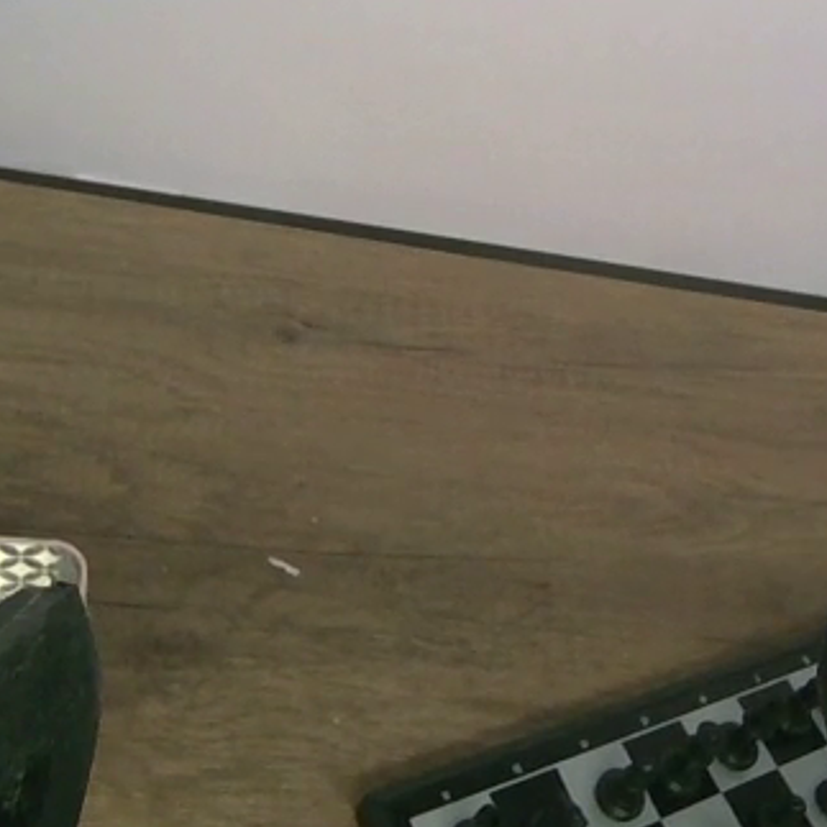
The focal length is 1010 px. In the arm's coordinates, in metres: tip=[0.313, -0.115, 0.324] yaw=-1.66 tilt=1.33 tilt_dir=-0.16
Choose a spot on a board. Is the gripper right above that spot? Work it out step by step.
Board: pixel (528, 818)
Where the gripper would land: below the picture
Offset right in the picture ≈ 0.110 m
Offset up in the picture ≈ 0.110 m
Picture right, in the arm's axes = (cos(yaw), sin(yaw)) = (cos(-1.66), sin(-1.66)) = (-0.089, -0.996)
Picture up, in the arm's axes = (-sin(yaw), cos(yaw)) = (0.996, -0.089)
Move = offset right · picture right + offset up · picture up = 0.110 · (-0.089, -0.996) + 0.110 · (0.996, -0.089) = (0.100, -0.119) m
New position = tip + move = (0.313, -0.115) + (0.100, -0.119) = (0.413, -0.234) m
Distance to move = √(0.100² + (-0.119)²) = 0.155 m
Lined up (within 0.02 m)? 0.155 ≥ 0.02, so no
